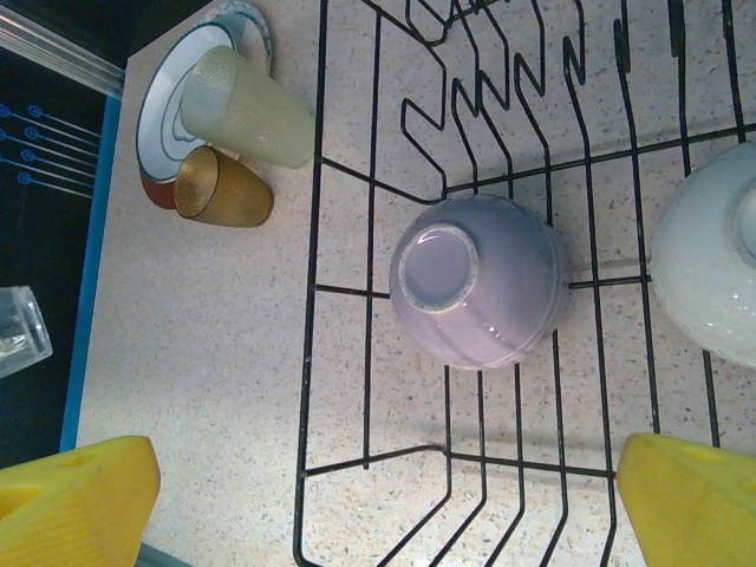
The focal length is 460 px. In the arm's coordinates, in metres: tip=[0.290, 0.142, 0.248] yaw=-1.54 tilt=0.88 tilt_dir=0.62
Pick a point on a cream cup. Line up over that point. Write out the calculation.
Cream cup: at (709, 261)
Going straight down, the gripper lands at: (601, 416)
Gap right in the image: about 0.065 m
Gap up in the image: about 0.067 m
Image right, in the arm's axes = (cos(yaw), sin(yaw)) = (cos(-1.54), sin(-1.54)) = (0.031, -1.000)
Image up, in the arm's axes = (-sin(yaw), cos(yaw)) = (1.000, 0.031)
Move = gap right * image right + gap up * image up = 0.065 * (0.031, -1.000) + 0.067 * (1.000, 0.031) = (0.069, -0.063) m
Target = tip + move = (0.290, 0.142) + (0.069, -0.063) = (0.359, 0.079) m
Distance to move = sqrt(0.069^2 + (-0.063)^2) = 0.093 m
Lined up already (within 0.02 m)? 0.093 >= 0.02, so no
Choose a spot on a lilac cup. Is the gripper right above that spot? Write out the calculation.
Lilac cup: at (478, 277)
Going straight down, the gripper lands at: (601, 416)
Gap right in the image: about -0.037 m
Gap up in the image: about 0.075 m
Image right, in the arm's axes = (cos(yaw), sin(yaw)) = (cos(-1.54), sin(-1.54)) = (0.031, -1.000)
Image up, in the arm's axes = (-sin(yaw), cos(yaw)) = (1.000, 0.031)
Move = gap right * image right + gap up * image up = -0.037 * (0.031, -1.000) + 0.075 * (1.000, 0.031) = (0.074, 0.039) m
Target = tip + move = (0.290, 0.142) + (0.074, 0.039) = (0.364, 0.181) m
Distance to move = sqrt(0.074^2 + 0.039^2) = 0.084 m
Lined up (within 0.02 m)? 0.084 >= 0.02, so no
